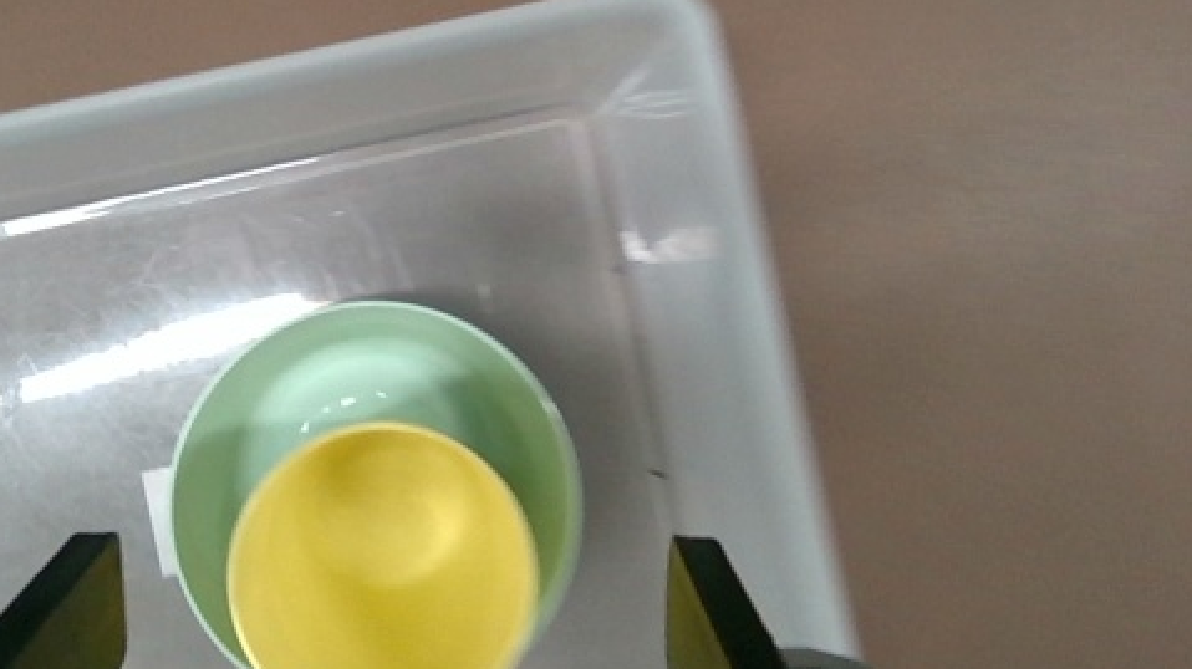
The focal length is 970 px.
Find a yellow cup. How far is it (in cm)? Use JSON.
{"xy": [384, 553], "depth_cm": 29.7}
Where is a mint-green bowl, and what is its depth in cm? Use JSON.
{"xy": [357, 361], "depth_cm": 31.6}
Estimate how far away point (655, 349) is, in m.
0.326
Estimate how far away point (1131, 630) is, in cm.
33.9
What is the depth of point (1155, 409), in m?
0.344
